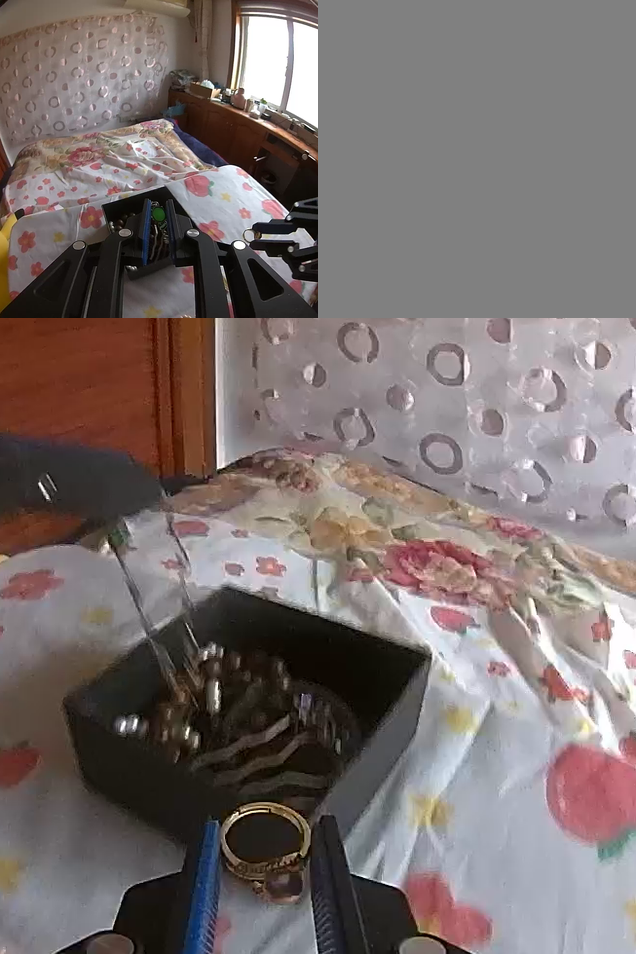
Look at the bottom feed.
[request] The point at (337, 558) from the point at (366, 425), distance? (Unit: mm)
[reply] ~1182 millimetres
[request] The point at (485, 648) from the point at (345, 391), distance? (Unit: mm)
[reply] ~1478 millimetres
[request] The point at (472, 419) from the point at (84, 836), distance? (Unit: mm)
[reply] ~1949 millimetres
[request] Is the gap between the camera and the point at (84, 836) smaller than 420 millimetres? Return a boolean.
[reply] True
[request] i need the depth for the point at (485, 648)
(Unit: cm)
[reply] ~88.3 centimetres
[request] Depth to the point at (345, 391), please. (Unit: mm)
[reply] ~2046 millimetres
